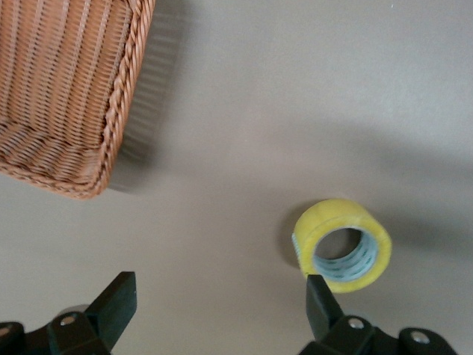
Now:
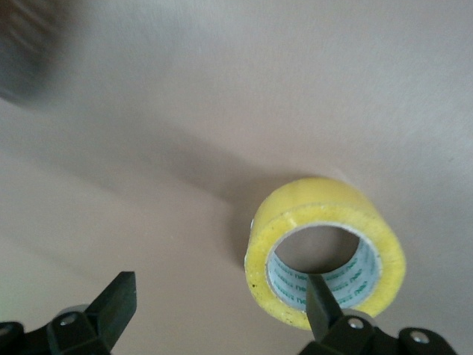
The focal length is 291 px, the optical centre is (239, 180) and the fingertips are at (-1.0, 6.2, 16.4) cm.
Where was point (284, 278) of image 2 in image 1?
[323, 265]
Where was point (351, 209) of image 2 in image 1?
[354, 216]
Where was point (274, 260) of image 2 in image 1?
[314, 256]
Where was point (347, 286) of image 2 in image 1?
[360, 261]
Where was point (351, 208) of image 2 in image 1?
[354, 216]
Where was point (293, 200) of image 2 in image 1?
[320, 218]
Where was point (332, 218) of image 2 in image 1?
[345, 224]
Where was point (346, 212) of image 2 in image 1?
[352, 219]
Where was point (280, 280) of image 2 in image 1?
[321, 267]
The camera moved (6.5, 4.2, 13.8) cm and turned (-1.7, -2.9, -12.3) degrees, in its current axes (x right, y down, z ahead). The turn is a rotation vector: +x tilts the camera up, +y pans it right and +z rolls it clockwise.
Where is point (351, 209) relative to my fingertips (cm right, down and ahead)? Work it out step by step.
Same point in image 1: (354, 216)
Lens distortion: small
Without the rotation = (354, 216) rotated by (1.7, 2.9, 12.3) degrees = (361, 234)
Disparity in y = 234 − 209 = 25 px
Pixels from centre = 234 − 180 = 54 px
Depth = (focal length × move down − pixels from centre × move ahead) / disparity = (291 × 4.2 − 54 × 13.8) / 25 = (1222.2 − 745.2) / 25 = 477 / 25 = 19.1 cm
Right of the camera = (x − centre x) × depth / focal length = (351 − 239) × 19.1 / 291 = 7.4 cm
Down from the camera = (y − centre y) × depth / focal length = (209 − 180) × 19.1 / 291 = 1.9 cm
From the fingertips = (right, down, depth) − fingertips = (7.4, 1.9, 19.1) − (-1.0, 6.2, 16.4) = (8.4, -4.3, 2.7) cm
Would the fingertips close on that exact spot? no
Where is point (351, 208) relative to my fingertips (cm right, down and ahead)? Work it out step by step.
Same point in image 1: (354, 216)
Lens distortion: small
Without the rotation = (354, 216) rotated by (1.7, 2.9, 12.3) degrees = (361, 234)
Disparity in y = 234 − 208 = 26 px
Pixels from centre = 234 − 180 = 54 px
Depth = (focal length × move down − pixels from centre × move ahead) / disparity = (291 × 4.2 − 54 × 13.8) / 26 = (1222.2 − 745.2) / 26 = 477 / 26 = 18.3 cm
Right of the camera = (x − centre x) × depth / focal length = (351 − 239) × 18.3 / 291 = 7.0 cm
Down from the camera = (y − centre y) × depth / focal length = (208 − 180) × 18.3 / 291 = 1.8 cm
From the fingertips = (right, down, depth) − fingertips = (7.0, 1.8, 18.3) − (-1.0, 6.2, 16.4) = (8.0, -4.4, 1.9) cm
Would the fingertips close on that exact spot? no
